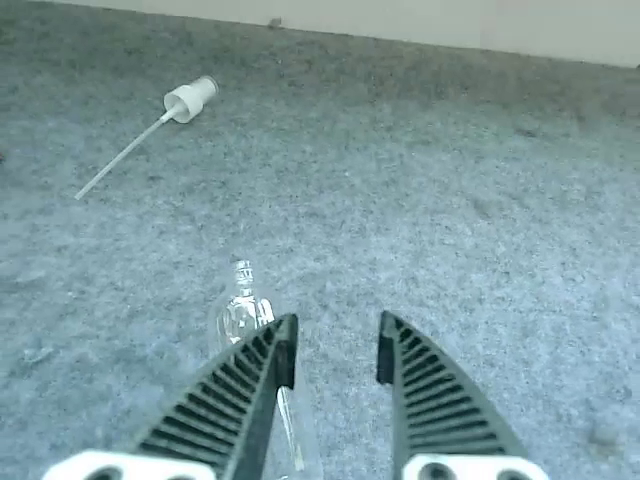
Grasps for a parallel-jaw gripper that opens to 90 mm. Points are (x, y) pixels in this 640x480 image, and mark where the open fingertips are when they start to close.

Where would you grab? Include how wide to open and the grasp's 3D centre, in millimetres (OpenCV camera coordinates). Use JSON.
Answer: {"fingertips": [[161, 100], [205, 127]], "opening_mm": 44, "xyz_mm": [-110, -94, 334]}

